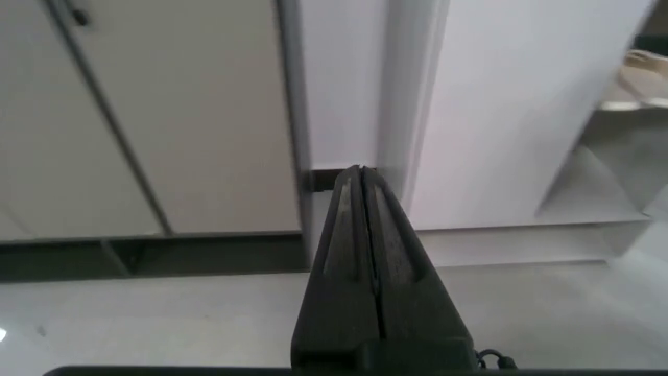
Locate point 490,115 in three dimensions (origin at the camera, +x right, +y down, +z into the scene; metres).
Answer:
(0.182, -0.090, 0.398)

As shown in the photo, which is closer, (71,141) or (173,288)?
(71,141)

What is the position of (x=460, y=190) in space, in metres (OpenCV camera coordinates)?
(0.178, -0.003, 0.479)

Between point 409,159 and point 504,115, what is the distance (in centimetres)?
12.1

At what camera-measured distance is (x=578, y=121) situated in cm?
40.9

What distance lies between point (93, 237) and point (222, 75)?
13.82 inches

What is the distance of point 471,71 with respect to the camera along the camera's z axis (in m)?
0.360

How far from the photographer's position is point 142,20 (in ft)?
1.042

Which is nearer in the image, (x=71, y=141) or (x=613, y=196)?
(x=71, y=141)

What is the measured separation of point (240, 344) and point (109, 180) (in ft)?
0.990

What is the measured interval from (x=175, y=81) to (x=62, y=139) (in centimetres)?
16.7

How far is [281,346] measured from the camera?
0.522 metres

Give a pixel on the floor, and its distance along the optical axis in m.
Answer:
(209, 313), 0.558 m

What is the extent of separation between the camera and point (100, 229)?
0.503 m

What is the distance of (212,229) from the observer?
0.519m

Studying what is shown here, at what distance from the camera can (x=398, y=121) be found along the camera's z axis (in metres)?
0.494

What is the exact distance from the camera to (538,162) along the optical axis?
0.452 m
